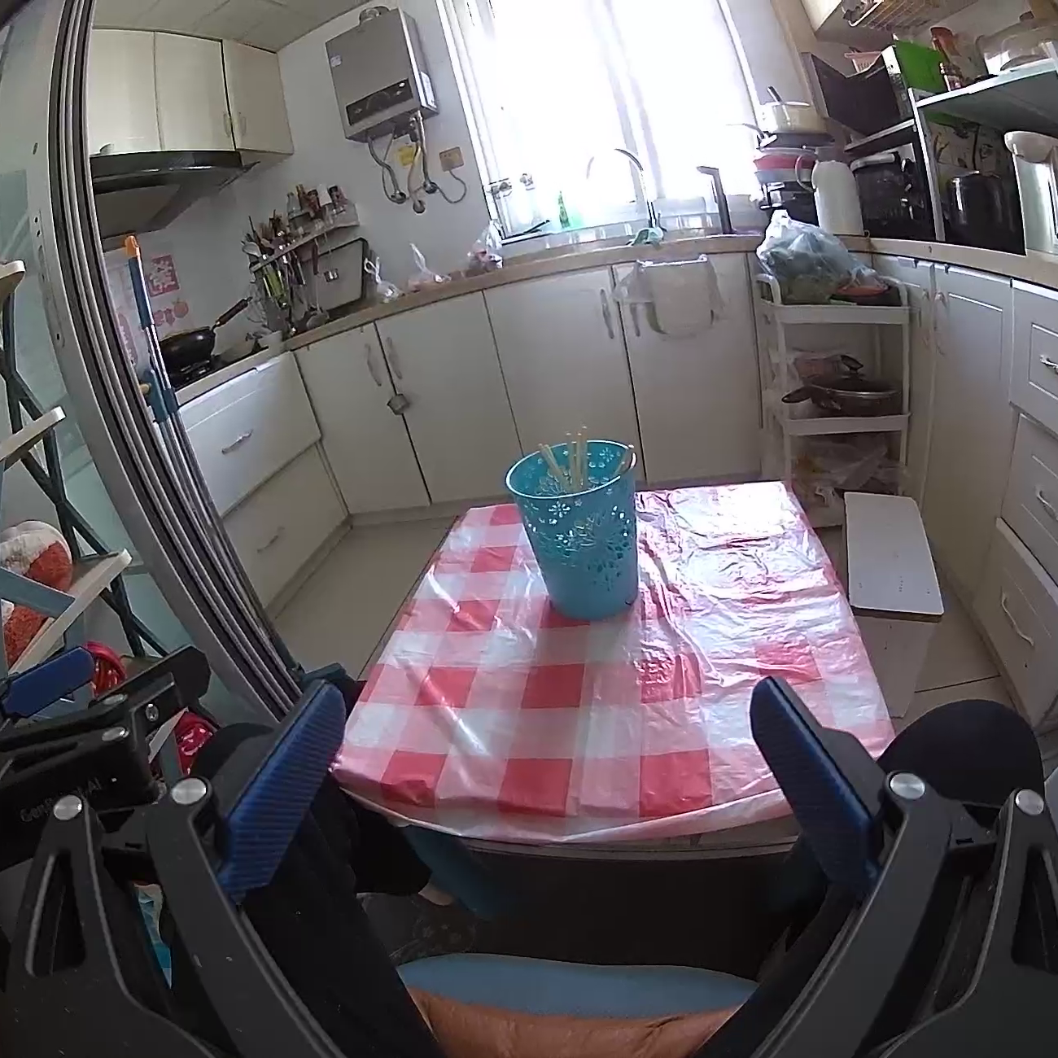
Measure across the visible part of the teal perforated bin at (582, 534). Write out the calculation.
Actual size ≈ 9.7 cm
Opposite edges: (531, 543), (635, 521)
Size in pixels = √((635 − 531)² + (543 − 521)²) = 106 px
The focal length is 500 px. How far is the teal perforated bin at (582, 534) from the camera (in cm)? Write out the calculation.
Distance from the camera = focal length × actual size / size in pixels = 500 × 9.7 / 106 = 45.8 cm
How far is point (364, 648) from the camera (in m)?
1.27
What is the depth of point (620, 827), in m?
0.30
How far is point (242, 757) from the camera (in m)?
0.08
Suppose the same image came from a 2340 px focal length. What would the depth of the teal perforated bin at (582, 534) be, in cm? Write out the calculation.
Distance from the camera = focal length × actual size / size in pixels = 2340 × 9.7 / 106 = 214.1 cm
